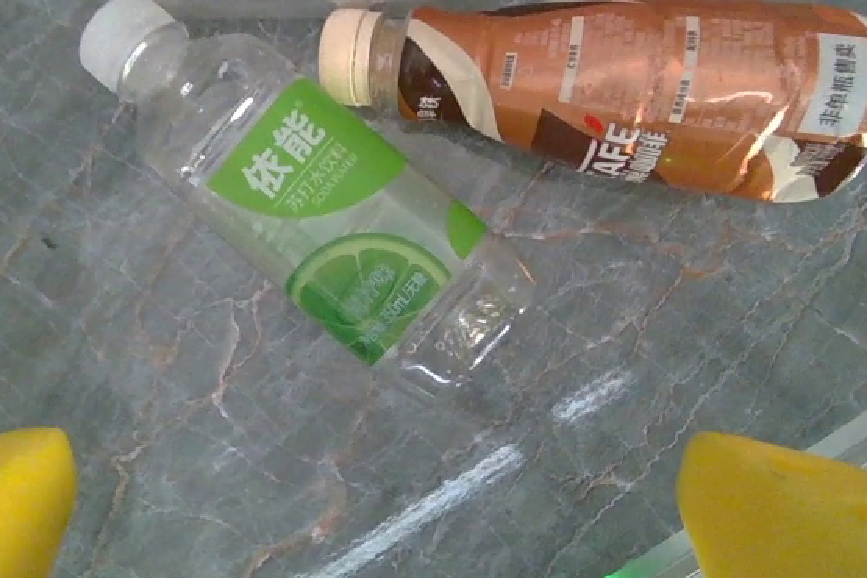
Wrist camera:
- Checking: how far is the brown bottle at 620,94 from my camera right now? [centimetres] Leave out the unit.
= 17.3
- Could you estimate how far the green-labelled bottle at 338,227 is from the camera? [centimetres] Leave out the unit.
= 17.4
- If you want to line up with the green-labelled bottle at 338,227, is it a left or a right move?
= left
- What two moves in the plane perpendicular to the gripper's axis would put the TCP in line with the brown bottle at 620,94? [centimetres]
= 6.9 to the right / 3.1 up
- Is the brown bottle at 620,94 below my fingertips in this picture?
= no
